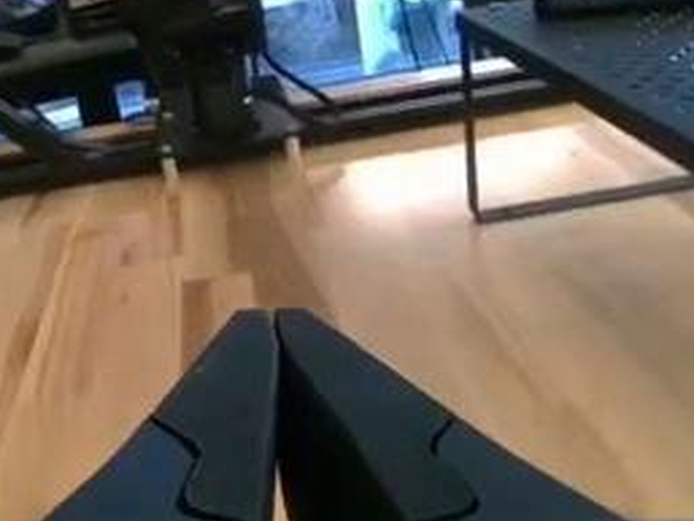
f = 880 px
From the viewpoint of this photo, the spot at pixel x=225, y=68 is 73 cm away.
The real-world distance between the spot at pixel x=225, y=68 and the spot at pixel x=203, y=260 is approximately 22 cm.
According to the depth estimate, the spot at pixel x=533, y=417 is 40 cm from the camera.
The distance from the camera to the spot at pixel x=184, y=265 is 57 cm.
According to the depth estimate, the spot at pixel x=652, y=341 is 45 cm from the camera.
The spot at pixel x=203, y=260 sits 58 cm from the camera.
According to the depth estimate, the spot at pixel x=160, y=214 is 66 cm from the camera.
